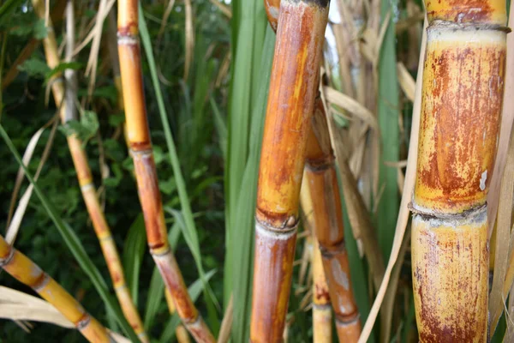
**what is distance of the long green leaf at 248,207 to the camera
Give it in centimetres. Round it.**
71 cm

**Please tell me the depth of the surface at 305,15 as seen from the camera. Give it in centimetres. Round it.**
52 cm

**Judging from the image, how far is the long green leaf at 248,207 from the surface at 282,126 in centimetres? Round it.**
18 cm

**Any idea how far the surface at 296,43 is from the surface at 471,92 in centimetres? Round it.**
14 cm

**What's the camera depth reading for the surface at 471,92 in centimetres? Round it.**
48 cm

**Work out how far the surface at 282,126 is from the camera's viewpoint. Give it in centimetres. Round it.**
54 cm

